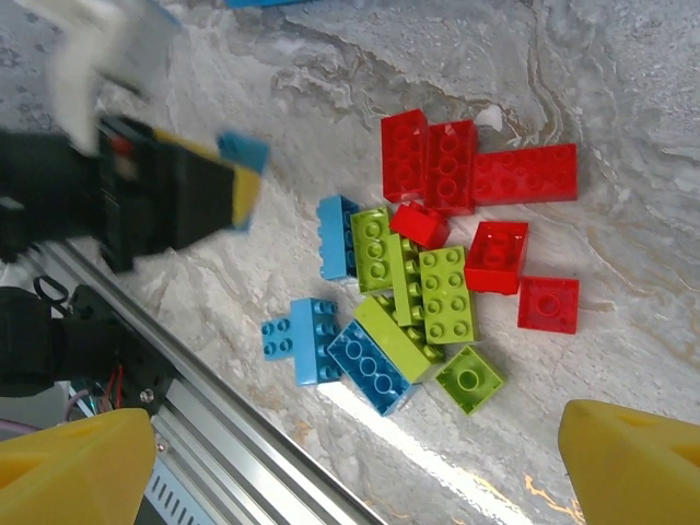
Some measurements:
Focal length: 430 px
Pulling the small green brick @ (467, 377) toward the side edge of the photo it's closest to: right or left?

right

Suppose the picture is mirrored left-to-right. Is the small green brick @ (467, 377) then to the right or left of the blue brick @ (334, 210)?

left

